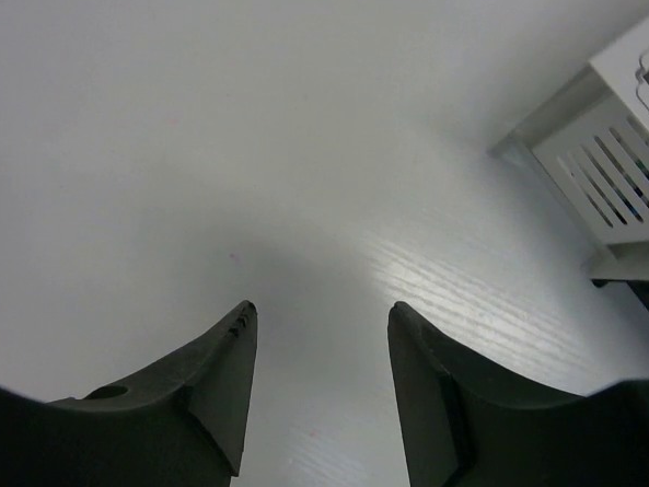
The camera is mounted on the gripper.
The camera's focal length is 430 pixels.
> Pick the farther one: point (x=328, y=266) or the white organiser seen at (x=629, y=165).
Point (x=328, y=266)
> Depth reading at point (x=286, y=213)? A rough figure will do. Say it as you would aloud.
Thirty centimetres
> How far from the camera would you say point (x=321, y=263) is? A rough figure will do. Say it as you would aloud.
Twenty-nine centimetres
